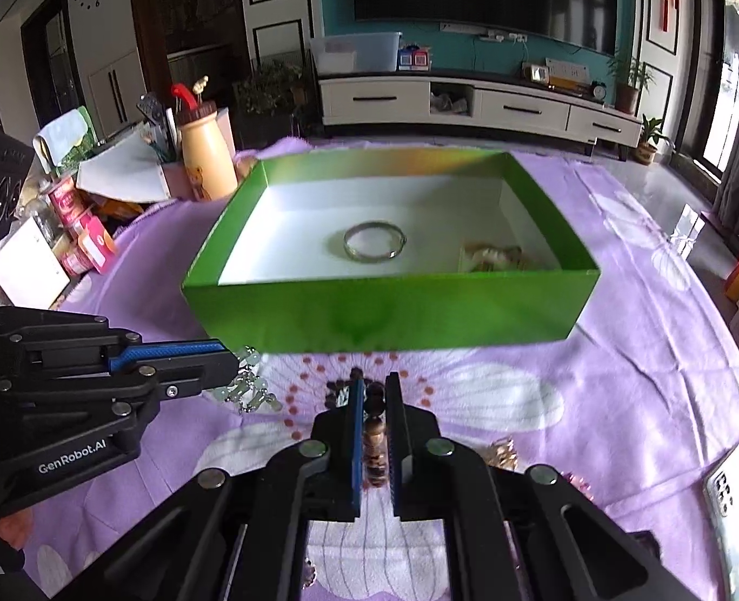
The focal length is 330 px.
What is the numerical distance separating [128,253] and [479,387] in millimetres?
440

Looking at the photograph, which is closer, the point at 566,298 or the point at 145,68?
the point at 566,298

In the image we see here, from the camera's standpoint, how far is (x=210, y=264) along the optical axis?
0.752 feet

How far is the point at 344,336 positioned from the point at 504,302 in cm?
10.7

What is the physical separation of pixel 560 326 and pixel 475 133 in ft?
6.05

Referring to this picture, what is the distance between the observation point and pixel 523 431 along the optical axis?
0.607 feet

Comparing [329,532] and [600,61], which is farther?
[600,61]

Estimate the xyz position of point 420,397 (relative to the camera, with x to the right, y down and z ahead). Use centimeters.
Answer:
(3.3, 6.3, 20.9)

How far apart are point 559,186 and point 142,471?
578 millimetres

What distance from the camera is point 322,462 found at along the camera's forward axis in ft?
0.25

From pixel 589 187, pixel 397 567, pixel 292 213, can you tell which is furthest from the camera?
pixel 589 187

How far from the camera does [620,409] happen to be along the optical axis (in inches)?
7.19

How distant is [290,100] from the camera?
5.527ft

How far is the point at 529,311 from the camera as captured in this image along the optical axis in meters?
0.20

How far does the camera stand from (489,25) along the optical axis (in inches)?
53.42

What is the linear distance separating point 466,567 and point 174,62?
3471 mm

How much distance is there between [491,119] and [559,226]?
5.750 ft

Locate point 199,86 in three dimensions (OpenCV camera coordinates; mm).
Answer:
(-253, -314, 369)

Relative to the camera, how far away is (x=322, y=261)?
312mm

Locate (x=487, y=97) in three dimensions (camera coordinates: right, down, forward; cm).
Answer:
(64.1, -111.3, 149.8)

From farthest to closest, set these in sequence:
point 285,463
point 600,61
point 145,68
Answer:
point 145,68
point 600,61
point 285,463

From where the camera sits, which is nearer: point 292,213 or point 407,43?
point 292,213

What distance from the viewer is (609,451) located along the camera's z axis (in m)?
0.16
